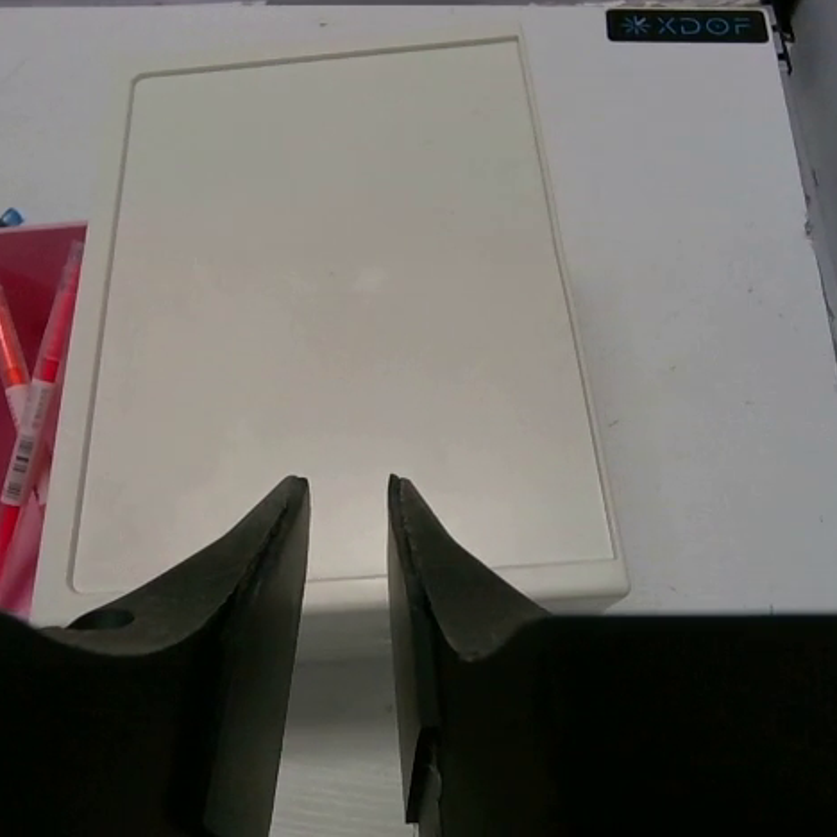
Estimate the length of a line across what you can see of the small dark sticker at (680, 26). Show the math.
Actual span ≈ 11.3 cm
Edges: (607, 26), (768, 26)
Span in the image = 768 - 607 = 161 px
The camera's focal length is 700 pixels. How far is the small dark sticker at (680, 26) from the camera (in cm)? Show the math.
Distance = focal length · actual span / span in the image = 700 · 11.3 / 161 = 49.1 cm
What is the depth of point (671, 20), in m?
0.503
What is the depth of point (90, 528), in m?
0.209
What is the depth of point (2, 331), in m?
0.279
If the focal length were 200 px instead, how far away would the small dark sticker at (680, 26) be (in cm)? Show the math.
Distance = focal length · actual span / span in the image = 200 · 11.3 / 161 = 14.0 cm
